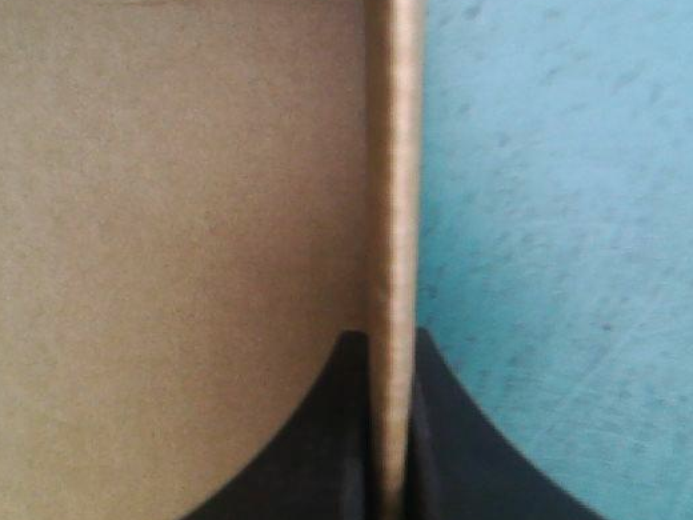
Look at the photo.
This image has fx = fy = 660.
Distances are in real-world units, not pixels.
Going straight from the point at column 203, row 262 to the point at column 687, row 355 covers 0.15 m.
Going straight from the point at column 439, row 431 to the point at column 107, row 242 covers 0.13 m.
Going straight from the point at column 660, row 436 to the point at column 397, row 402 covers 0.15 m.
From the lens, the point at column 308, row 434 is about 0.09 m away.
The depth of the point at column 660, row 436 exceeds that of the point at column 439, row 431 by 0.12 m.
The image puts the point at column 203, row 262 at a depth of 0.18 m.
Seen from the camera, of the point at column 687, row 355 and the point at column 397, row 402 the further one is the point at column 687, row 355.
